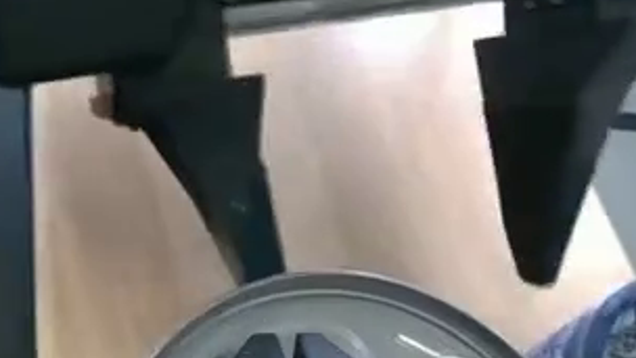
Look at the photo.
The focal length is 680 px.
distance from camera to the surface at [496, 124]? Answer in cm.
approx. 21.1 cm
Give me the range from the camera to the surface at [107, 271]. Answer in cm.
approx. 17.3 cm
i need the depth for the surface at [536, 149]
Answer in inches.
approx. 7.8 in
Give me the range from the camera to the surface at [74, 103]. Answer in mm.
approx. 203 mm
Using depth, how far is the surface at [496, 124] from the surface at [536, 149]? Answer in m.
approx. 0.017 m
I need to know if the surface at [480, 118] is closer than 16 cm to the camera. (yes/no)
no
